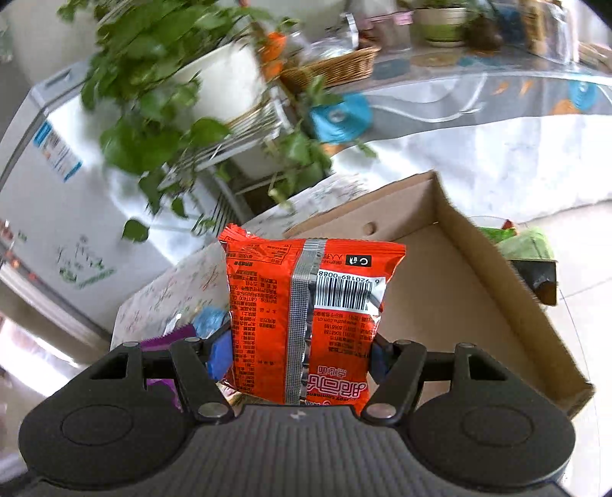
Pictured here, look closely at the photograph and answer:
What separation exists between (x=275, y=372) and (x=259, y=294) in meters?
0.04

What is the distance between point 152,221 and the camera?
49.1 cm

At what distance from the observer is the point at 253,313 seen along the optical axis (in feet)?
0.38

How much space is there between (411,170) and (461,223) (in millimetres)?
275

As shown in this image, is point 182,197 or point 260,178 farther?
point 260,178

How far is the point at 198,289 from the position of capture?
1.514 ft

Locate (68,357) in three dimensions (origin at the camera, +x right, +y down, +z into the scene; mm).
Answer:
(-1033, 436, 915)

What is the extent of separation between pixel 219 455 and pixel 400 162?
1.804ft

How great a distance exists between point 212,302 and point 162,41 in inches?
15.03

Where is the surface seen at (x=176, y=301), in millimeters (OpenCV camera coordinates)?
(-212, 72, 464)

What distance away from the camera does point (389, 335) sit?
10.82 inches

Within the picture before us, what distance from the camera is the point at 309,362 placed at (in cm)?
11.2

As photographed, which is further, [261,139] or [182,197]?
[182,197]

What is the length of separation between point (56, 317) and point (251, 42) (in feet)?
3.02

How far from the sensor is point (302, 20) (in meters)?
0.53

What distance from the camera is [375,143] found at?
47.0 centimetres

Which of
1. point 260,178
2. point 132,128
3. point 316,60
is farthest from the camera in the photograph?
point 260,178

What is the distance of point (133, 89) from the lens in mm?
273

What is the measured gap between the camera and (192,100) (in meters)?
0.32

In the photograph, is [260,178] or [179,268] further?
[260,178]

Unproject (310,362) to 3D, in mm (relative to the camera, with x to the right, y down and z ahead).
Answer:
(5, 42, 112)

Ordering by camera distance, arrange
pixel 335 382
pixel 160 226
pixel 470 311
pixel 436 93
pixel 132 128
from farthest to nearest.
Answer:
pixel 160 226, pixel 436 93, pixel 132 128, pixel 470 311, pixel 335 382

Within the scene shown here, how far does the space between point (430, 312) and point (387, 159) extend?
1.092ft
